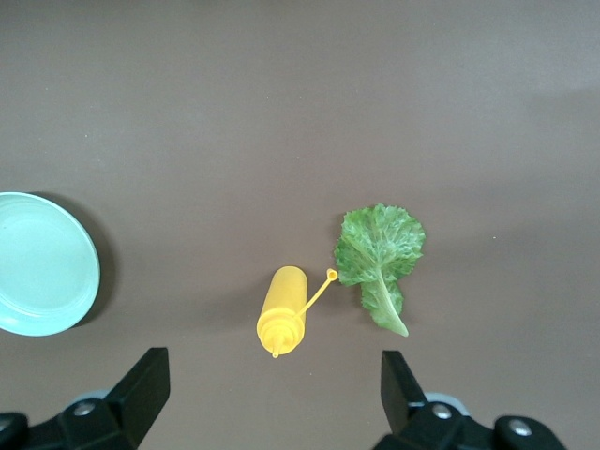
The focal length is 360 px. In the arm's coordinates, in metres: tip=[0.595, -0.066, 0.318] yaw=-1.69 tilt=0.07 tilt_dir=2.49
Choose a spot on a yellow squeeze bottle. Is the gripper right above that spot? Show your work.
Yellow squeeze bottle: at (279, 327)
Spot straight below the gripper: (300, 228)
Error right in the picture ≈ -0.016 m
Error up in the picture ≈ -0.067 m
Picture right, in the arm's axes = (cos(yaw), sin(yaw)) = (cos(-1.69), sin(-1.69)) = (-0.119, -0.993)
Picture up, in the arm's axes = (-sin(yaw), cos(yaw)) = (0.993, -0.119)
Move = error right × picture right + error up × picture up = -0.016 × (-0.119, -0.993) + (-0.067) × (0.993, -0.119) = (-0.065, 0.024) m
New position = tip + move = (0.595, -0.066) + (-0.065, 0.024) = (0.530, -0.042) m
Distance to move = √((-0.065)² + 0.024²) = 0.069 m
Lined up (within 0.02 m)? 0.069 ≥ 0.02, so no
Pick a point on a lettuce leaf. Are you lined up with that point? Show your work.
Lettuce leaf: at (380, 243)
Spot straight below the gripper: (300, 228)
Error right in the picture ≈ 0.102 m
Error up in the picture ≈ -0.017 m
Picture right, in the arm's axes = (cos(yaw), sin(yaw)) = (cos(-1.69), sin(-1.69)) = (-0.119, -0.993)
Picture up, in the arm's axes = (-sin(yaw), cos(yaw)) = (0.993, -0.119)
Move = error right × picture right + error up × picture up = 0.102 × (-0.119, -0.993) + (-0.017) × (0.993, -0.119) = (-0.029, -0.099) m
New position = tip + move = (0.595, -0.066) + (-0.029, -0.099) = (0.566, -0.165) m
Distance to move = √((-0.029)² + (-0.099)²) = 0.103 m
Lined up (within 0.02 m)? 0.103 ≥ 0.02, so no
